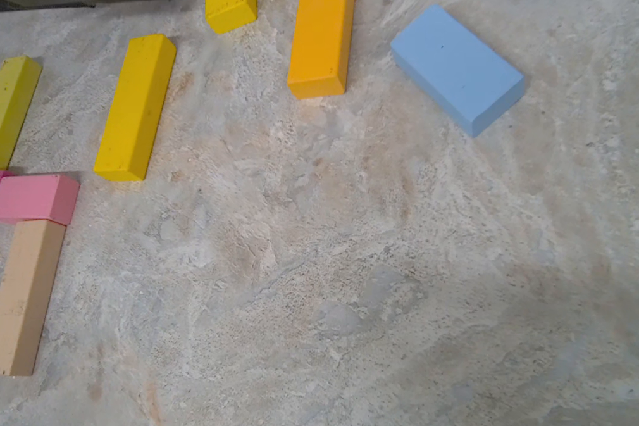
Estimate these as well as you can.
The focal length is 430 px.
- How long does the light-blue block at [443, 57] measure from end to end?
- 6.2 centimeters
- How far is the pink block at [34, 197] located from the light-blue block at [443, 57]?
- 26.8 centimeters
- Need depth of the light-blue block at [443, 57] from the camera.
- 19.9 centimeters
